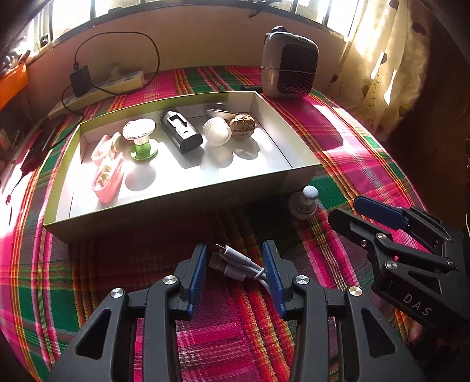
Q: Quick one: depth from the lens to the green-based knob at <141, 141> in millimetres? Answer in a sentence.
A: From where the picture was taken, the green-based knob at <141, 141> is about 158 millimetres away.
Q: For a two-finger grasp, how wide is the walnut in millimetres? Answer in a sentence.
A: The span of the walnut from edge to edge is 29 millimetres.
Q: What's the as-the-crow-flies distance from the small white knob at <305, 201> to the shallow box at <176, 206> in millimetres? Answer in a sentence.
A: distance from the small white knob at <305, 201> to the shallow box is roughly 101 millimetres
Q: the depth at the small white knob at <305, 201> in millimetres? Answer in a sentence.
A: From the lens, the small white knob at <305, 201> is about 141 millimetres away.
